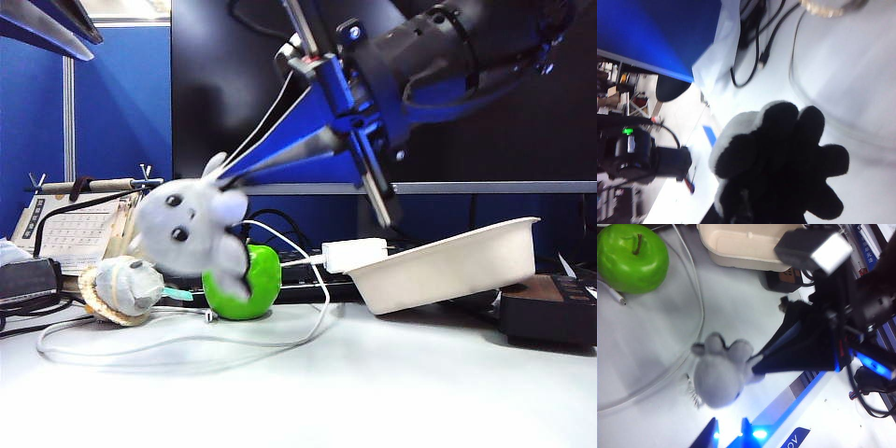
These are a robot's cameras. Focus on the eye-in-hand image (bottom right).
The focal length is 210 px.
### How far are the pincers' tips from the octopus seen at <719, 375>? I need it in centimetres. Roughly is fine. Reply in plain English.
The octopus seen at <719, 375> is 10 cm away.

